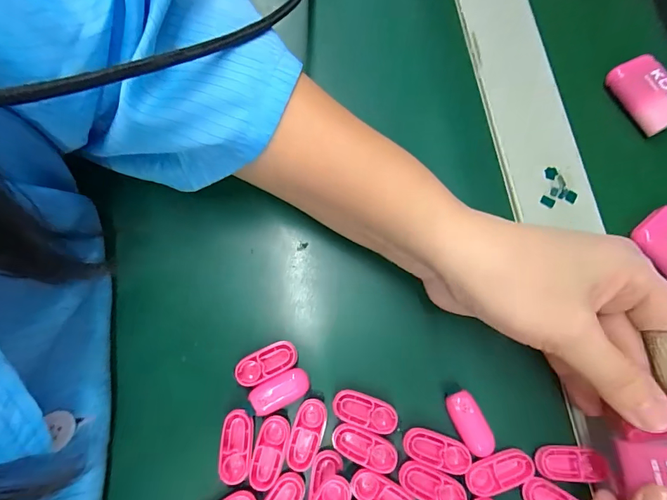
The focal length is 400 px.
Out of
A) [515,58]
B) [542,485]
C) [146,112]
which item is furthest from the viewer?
[515,58]

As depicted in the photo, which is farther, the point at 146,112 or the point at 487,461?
the point at 487,461

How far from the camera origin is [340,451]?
0.666 feet

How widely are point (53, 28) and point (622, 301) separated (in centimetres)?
25.6

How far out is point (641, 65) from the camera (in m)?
0.259

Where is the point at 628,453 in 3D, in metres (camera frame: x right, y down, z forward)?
(0.125, 0.086, 0.169)

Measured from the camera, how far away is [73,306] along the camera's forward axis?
0.643 feet

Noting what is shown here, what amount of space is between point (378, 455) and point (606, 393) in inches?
4.24

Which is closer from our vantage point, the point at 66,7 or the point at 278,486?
the point at 66,7

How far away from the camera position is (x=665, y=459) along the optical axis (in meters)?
0.159

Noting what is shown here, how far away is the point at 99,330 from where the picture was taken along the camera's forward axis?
8.30 inches

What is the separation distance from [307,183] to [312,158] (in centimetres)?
1.3

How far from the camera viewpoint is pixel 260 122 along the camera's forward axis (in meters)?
0.186

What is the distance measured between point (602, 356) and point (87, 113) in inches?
9.47

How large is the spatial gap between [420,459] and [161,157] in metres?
0.211

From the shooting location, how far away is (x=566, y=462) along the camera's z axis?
20.1cm

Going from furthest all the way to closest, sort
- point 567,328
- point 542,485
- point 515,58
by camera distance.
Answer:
1. point 515,58
2. point 542,485
3. point 567,328

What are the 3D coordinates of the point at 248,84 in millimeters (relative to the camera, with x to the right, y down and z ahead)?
(-39, -76, 183)

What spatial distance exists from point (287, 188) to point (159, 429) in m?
0.156

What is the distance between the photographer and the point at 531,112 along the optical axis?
584mm

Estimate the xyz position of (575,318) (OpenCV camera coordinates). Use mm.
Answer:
(94, 26, 154)

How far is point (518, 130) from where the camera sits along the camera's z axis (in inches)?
23.66

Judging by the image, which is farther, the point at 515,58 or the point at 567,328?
the point at 515,58
